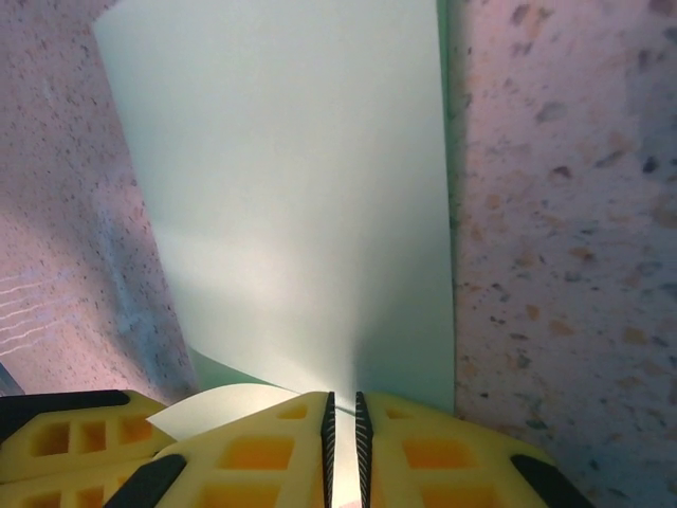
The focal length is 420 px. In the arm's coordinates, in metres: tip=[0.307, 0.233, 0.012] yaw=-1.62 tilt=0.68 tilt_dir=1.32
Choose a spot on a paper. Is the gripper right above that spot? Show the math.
Paper: pixel (282, 127)
Going straight down, the gripper lands at: (358, 401)
Offset right in the image ≈ -0.019 m
Offset up in the image ≈ 0.060 m
Image right, in the arm's axes = (cos(yaw), sin(yaw)) = (cos(-1.62), sin(-1.62)) = (-0.049, -0.999)
Image up, in the arm's axes = (-sin(yaw), cos(yaw)) = (0.999, -0.049)
Move = offset right × image right + offset up × image up = -0.019 × (-0.049, -0.999) + 0.060 × (0.999, -0.049) = (0.061, 0.016) m
Goal = tip + move = (0.307, 0.233) + (0.061, 0.016) = (0.368, 0.249) m
Distance to move = √(0.061² + 0.016²) = 0.063 m
Lined up (within 0.02 m)? 0.063 ≥ 0.02, so no
